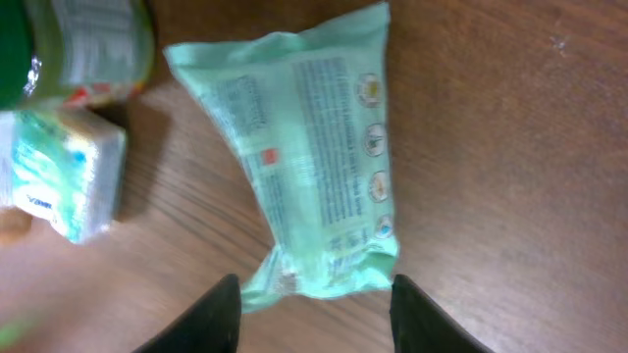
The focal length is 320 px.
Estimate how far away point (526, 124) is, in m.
0.128
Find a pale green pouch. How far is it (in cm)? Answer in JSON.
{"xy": [288, 87], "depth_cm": 11.3}
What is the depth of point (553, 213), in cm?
13.5
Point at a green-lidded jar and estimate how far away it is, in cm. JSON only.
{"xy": [77, 43], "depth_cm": 11.6}
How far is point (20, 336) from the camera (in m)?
0.293
